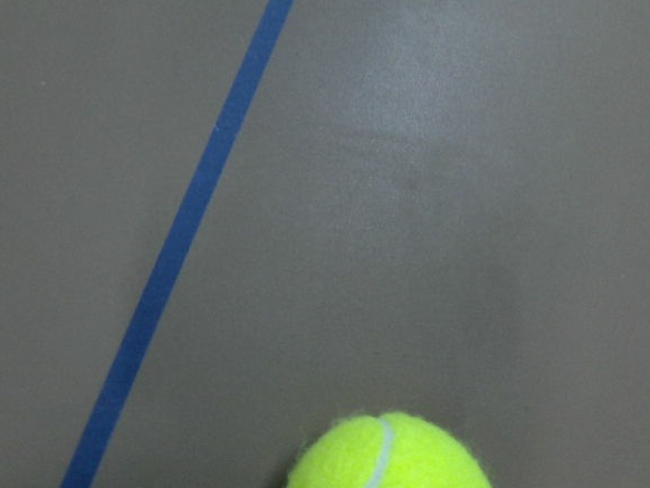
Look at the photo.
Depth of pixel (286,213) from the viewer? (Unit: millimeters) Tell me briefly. The distance between the lens and pixel (286,213) is 202 mm.
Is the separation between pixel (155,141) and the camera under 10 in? Yes.
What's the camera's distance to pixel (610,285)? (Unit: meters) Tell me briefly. From the lens, pixel (610,285) is about 0.213 m away.
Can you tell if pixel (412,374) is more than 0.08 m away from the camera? Yes.
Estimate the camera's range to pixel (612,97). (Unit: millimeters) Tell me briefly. Pixel (612,97) has a depth from the camera of 227 mm.
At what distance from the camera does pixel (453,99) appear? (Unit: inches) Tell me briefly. Pixel (453,99) appears at a camera distance of 8.6 in.
